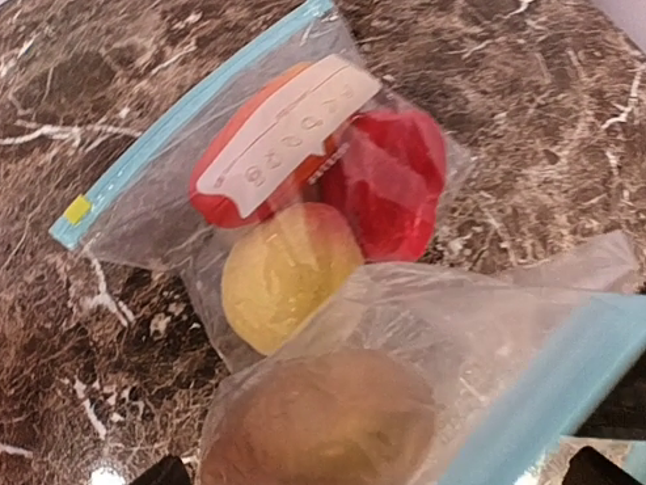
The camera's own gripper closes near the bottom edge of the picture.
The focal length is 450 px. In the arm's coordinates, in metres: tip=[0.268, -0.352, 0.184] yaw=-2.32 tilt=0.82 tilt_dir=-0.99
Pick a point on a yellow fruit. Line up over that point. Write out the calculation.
Yellow fruit: pixel (292, 262)
Spot straight below the gripper: (360, 472)
Error right in the image ≈ -0.015 m
Error up in the image ≈ 0.084 m
Image right, in the arm's axes = (cos(yaw), sin(yaw)) = (cos(-2.32), sin(-2.32)) = (-0.681, -0.732)
Image up, in the arm's axes = (-sin(yaw), cos(yaw)) = (0.732, -0.681)
Move = error right × image right + error up × image up = -0.015 × (-0.681, -0.732) + 0.084 × (0.732, -0.681) = (0.072, -0.046) m
New position = tip + move = (0.268, -0.352) + (0.072, -0.046) = (0.340, -0.398) m
Length of the move = √(0.072² + (-0.046)²) = 0.085 m
Lined up before the move (within 0.02 m)? 0.085 ≥ 0.02, so no
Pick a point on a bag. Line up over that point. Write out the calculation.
Bag: pixel (292, 172)
Spot straight below the gripper: (360, 472)
Error right in the image ≈ -0.018 m
Error up in the image ≈ 0.124 m
Image right, in the arm's axes = (cos(yaw), sin(yaw)) = (cos(-2.32), sin(-2.32)) = (-0.681, -0.732)
Image up, in the arm's axes = (-sin(yaw), cos(yaw)) = (0.732, -0.681)
Move = error right × image right + error up × image up = -0.018 × (-0.681, -0.732) + 0.124 × (0.732, -0.681) = (0.103, -0.071) m
New position = tip + move = (0.268, -0.352) + (0.103, -0.071) = (0.371, -0.423) m
Length of the move = √(0.103² + (-0.071)²) = 0.125 m
Lined up before the move (within 0.02 m)? 0.125 ≥ 0.02, so no
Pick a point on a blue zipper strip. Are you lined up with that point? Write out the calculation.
Blue zipper strip: pixel (114, 181)
Spot straight below the gripper: (360, 472)
Error right in the image ≈ -0.114 m
Error up in the image ≈ 0.127 m
Image right, in the arm's axes = (cos(yaw), sin(yaw)) = (cos(-2.32), sin(-2.32)) = (-0.681, -0.732)
Image up, in the arm's axes = (-sin(yaw), cos(yaw)) = (0.732, -0.681)
Move = error right × image right + error up × image up = -0.114 × (-0.681, -0.732) + 0.127 × (0.732, -0.681) = (0.171, -0.003) m
New position = tip + move = (0.268, -0.352) + (0.171, -0.003) = (0.439, -0.355) m
Length of the move = √(0.171² + (-0.003)²) = 0.171 m
Lined up (within 0.02 m)? 0.171 ≥ 0.02, so no
